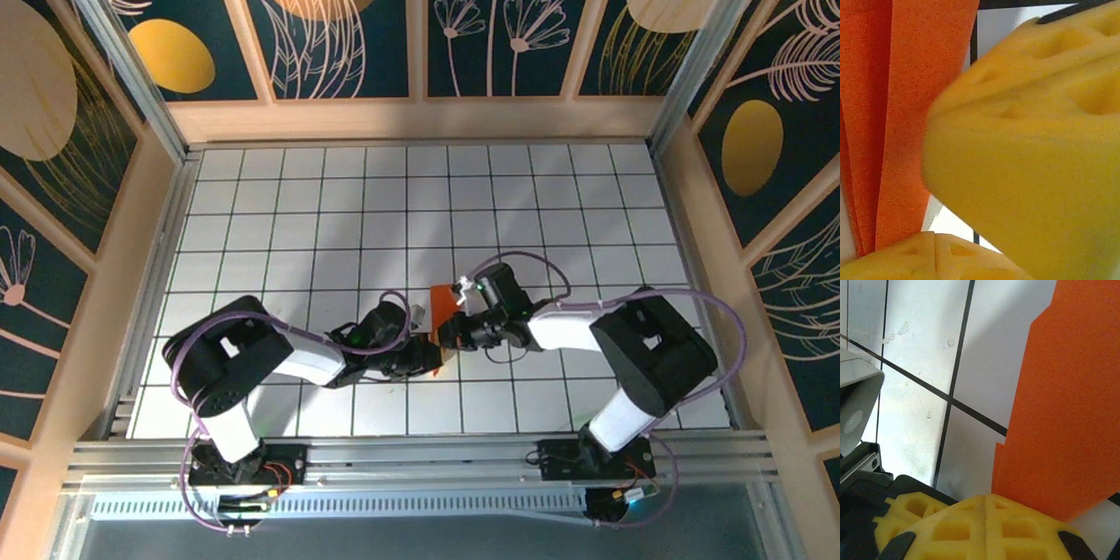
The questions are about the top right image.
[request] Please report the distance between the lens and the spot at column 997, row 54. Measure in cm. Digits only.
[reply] 7.1
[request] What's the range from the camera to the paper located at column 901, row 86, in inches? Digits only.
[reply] 2.8
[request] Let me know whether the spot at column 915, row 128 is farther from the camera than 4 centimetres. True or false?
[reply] True
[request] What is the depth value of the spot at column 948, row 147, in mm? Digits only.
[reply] 57
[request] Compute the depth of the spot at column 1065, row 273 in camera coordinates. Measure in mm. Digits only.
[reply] 57
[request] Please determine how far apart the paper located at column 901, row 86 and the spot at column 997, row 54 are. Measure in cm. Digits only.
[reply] 2.1
